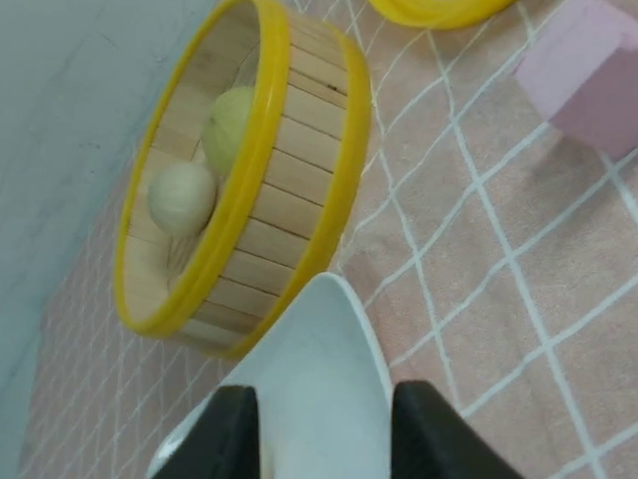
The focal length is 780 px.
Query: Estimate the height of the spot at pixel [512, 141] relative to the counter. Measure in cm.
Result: 0.0
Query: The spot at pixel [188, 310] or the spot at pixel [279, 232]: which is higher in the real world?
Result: spot at pixel [188, 310]
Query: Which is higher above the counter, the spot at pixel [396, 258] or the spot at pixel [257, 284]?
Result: spot at pixel [257, 284]
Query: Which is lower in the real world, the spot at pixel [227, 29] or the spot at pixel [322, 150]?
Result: spot at pixel [322, 150]
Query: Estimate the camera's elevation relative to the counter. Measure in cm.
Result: 19.7
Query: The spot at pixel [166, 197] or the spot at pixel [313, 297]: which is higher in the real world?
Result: spot at pixel [166, 197]
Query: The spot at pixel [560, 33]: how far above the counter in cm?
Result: 3.4
